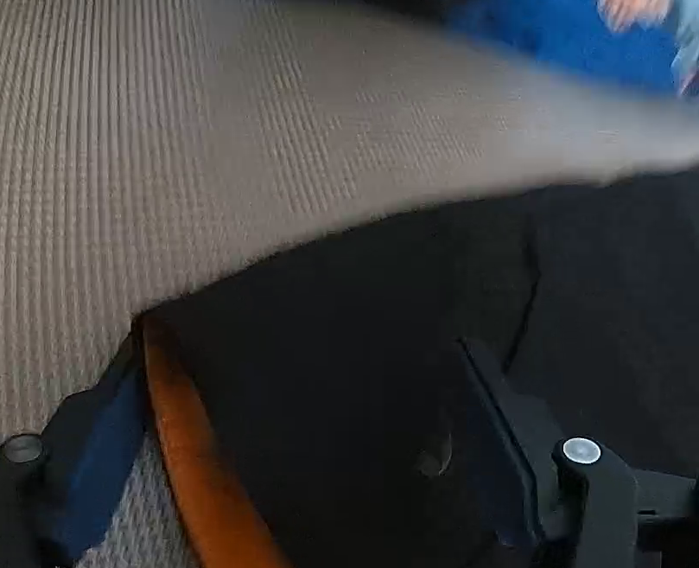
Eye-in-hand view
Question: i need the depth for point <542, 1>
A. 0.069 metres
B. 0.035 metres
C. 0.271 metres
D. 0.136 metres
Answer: C

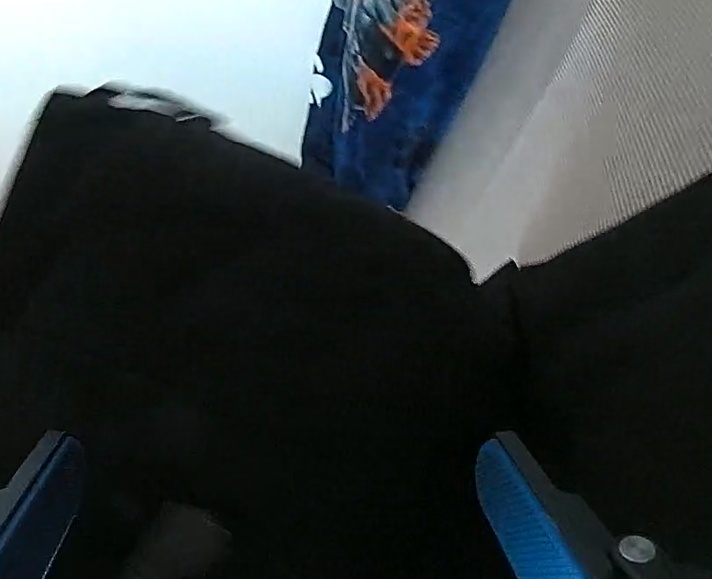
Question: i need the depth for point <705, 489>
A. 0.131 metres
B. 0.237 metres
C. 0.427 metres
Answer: A

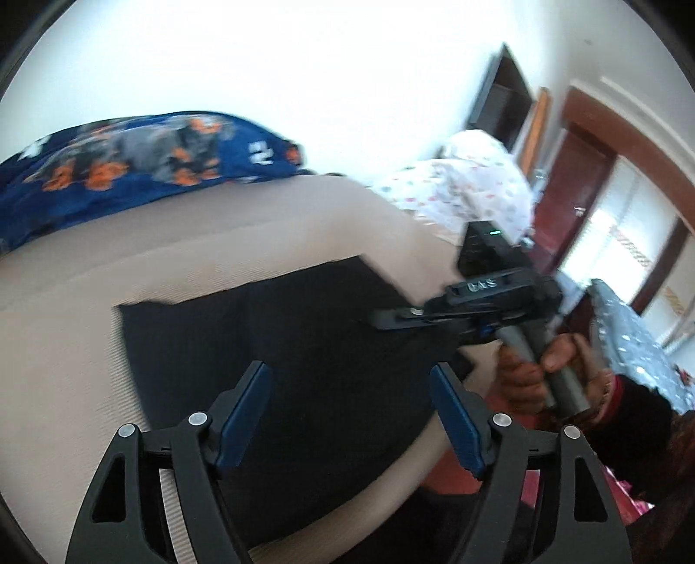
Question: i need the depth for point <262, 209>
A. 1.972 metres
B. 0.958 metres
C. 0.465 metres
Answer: C

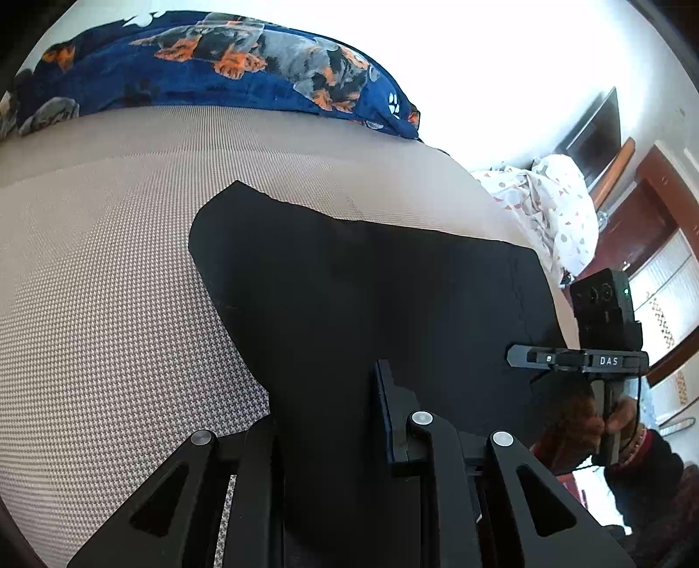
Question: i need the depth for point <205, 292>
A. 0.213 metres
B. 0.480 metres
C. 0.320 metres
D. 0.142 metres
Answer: D

